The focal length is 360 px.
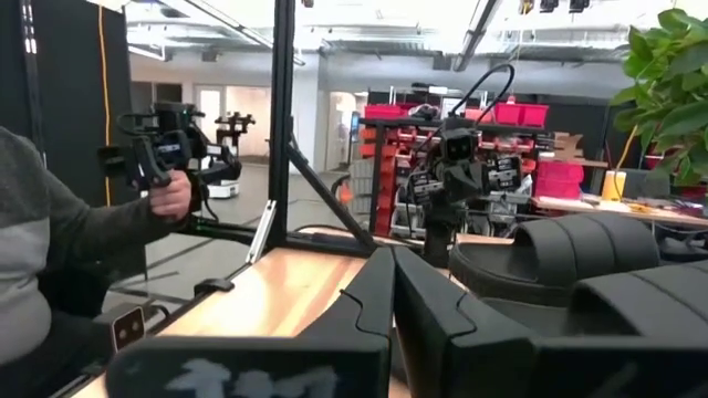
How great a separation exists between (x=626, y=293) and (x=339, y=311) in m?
0.173

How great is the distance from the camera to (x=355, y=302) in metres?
0.069

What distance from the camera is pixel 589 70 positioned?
12.892 feet

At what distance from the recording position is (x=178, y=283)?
2295 mm

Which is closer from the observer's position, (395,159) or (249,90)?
(395,159)

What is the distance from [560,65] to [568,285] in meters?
4.593

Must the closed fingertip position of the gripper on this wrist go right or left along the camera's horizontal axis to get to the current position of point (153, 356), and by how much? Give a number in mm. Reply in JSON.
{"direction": "left", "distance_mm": 30}

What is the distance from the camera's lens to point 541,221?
0.294 meters

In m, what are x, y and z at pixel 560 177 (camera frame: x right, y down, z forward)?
(1.229, -0.138, 2.137)

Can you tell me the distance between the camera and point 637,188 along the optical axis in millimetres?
2105

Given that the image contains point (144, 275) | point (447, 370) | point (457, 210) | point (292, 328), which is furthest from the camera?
point (144, 275)

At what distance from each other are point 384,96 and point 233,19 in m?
2.153

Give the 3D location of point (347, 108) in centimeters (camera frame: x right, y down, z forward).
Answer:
(-10.3, -120.5, 471.1)

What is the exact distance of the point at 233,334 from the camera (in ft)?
1.514

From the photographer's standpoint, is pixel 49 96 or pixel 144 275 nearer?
pixel 49 96

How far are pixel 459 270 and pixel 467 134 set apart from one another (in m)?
0.362

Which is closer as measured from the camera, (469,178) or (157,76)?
(469,178)

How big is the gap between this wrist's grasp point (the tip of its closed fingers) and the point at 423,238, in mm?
724

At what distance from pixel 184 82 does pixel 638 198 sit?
489.9 centimetres

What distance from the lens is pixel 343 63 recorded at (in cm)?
468.6

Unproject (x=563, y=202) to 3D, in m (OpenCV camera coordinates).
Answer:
(1.171, 0.014, 2.003)

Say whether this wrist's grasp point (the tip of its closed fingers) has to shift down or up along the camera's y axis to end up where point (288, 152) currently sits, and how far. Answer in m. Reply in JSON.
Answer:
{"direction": "up", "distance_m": 0.121}

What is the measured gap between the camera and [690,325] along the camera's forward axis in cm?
14.0

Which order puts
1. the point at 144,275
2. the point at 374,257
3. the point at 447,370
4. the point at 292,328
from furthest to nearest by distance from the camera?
1. the point at 144,275
2. the point at 292,328
3. the point at 374,257
4. the point at 447,370

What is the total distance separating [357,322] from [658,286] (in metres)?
0.182

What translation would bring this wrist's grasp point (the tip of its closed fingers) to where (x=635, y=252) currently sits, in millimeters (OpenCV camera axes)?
(181, 17, 133)

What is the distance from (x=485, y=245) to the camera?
0.327 metres
